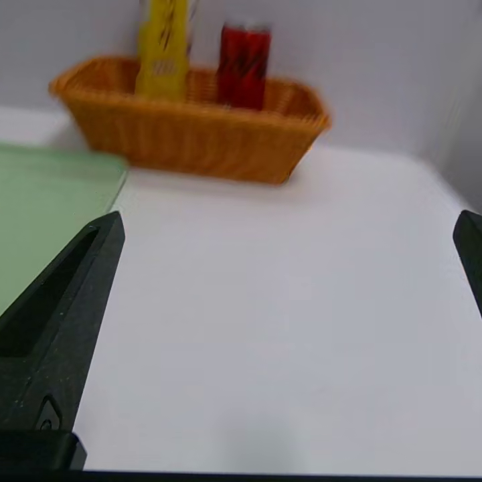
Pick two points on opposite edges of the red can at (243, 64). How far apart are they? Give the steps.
True size ≈ 5.1 cm
Opposite edges: (220, 63), (267, 67)
Size in pixels = sqrt((267 - 220)^2 + (67 - 63)^2) = 47 px
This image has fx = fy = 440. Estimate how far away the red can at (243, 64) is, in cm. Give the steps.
Depth = focal length * true size / size in pixels = 440 * 5.1 / 47 = 47.7 cm
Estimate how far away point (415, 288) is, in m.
0.379
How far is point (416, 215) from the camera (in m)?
0.522
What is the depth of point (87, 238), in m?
0.109
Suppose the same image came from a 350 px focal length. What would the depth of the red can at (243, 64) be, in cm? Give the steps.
Depth = focal length * true size / size in pixels = 350 * 5.1 / 47 = 38.0 cm
